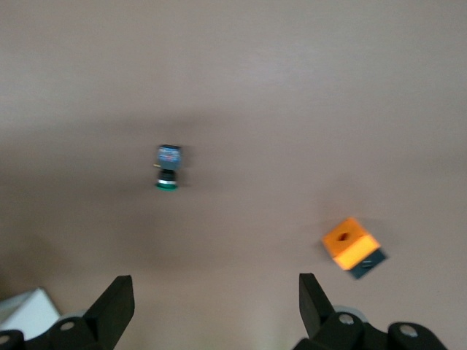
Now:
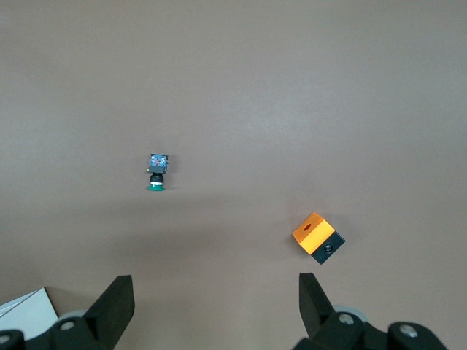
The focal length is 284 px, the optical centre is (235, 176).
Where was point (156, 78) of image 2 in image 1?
[164, 46]
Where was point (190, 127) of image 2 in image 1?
[208, 112]
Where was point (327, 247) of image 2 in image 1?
[367, 263]
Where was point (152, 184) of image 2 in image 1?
[162, 182]
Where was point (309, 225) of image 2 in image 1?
[345, 235]
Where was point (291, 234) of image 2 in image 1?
[320, 239]
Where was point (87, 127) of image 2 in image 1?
[78, 109]
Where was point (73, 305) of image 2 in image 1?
[77, 304]
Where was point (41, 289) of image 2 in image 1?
[41, 290]
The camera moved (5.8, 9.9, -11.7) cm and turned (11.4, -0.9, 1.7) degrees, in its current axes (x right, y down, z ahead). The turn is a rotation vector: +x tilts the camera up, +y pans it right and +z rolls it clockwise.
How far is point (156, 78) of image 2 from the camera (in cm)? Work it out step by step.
Same point in image 1: (164, 46)
Lens distortion: small
Without the rotation = (164, 46) rotated by (-11.4, 0.9, -1.7) degrees = (170, 112)
Shift in y = 112 − 78 = 34 px
Pixels from centre = 112 − 176 = -64 px
Depth = (focal length × move down − pixels from centre × move ahead) / shift = (284 × 9.9 − (-64) × (-11.7)) / 34 = (2811.6 − 748.8) / 34 = 2062.8 / 34 = 60.7 cm
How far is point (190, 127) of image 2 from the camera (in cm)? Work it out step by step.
Same point in image 1: (208, 112)
Lens distortion: small
Without the rotation = (208, 112) rotated by (-11.4, 0.9, -1.7) degrees = (212, 170)
Shift in y = 170 − 127 = 43 px
Pixels from centre = 170 − 176 = -6 px
Depth = (focal length × move down − pixels from centre × move ahead) / shift = (284 × 9.9 − (-6) × (-11.7)) / 43 = (2811.6 − 70.2) / 43 = 2741.4 / 43 = 63.8 cm
